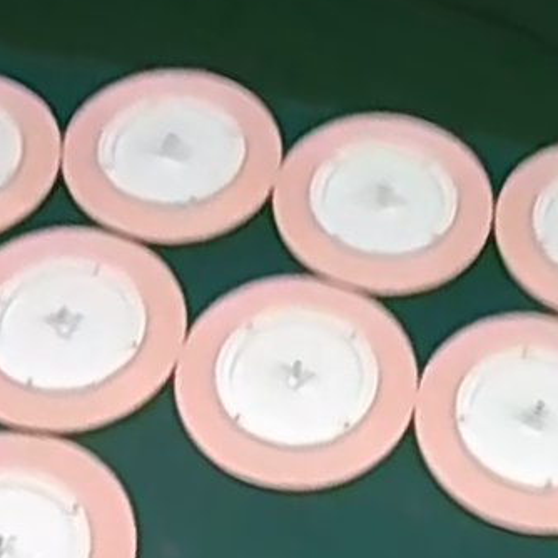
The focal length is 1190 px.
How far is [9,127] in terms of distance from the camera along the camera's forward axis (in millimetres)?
590

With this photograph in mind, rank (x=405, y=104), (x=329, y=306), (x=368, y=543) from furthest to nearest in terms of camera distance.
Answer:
(x=405, y=104)
(x=329, y=306)
(x=368, y=543)

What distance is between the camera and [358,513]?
477 mm

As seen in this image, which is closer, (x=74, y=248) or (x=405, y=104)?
(x=74, y=248)

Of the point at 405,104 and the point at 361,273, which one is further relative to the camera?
the point at 405,104

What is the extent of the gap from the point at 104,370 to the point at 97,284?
4.2 cm

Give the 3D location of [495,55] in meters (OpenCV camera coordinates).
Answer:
(0.118, -0.121, 0.657)

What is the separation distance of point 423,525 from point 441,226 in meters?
0.150

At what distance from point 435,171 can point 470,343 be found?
98 mm

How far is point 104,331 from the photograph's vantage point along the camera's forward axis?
1.715 feet

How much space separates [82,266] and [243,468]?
12.3 cm

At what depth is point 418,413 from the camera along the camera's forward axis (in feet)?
1.640

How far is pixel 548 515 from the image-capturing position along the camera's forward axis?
0.472m

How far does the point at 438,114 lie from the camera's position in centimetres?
64.7

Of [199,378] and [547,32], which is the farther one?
[547,32]

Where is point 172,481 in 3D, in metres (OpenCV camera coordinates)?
(-0.043, 0.083, 0.483)

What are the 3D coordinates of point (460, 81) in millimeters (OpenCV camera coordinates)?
(99, -107, 653)

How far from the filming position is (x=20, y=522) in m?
0.472

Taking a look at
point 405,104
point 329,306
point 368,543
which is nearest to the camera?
point 368,543

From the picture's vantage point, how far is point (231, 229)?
56.1cm

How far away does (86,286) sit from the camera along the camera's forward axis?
1.757 feet

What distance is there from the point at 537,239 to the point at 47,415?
235 millimetres

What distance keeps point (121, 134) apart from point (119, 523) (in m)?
0.202
